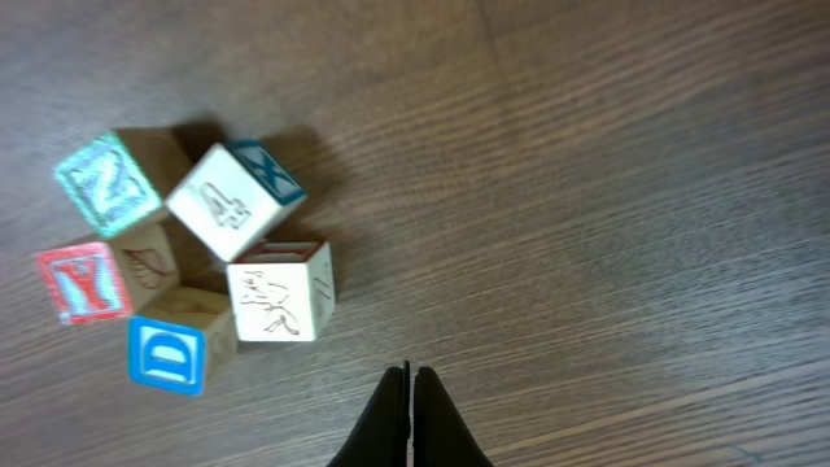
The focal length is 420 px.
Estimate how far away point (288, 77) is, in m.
0.159
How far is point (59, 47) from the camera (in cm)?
16.3
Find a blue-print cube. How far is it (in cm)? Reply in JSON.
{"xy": [183, 331], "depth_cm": 15.8}
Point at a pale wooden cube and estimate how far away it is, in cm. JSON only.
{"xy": [280, 278], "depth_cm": 14.9}
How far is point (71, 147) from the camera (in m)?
0.173
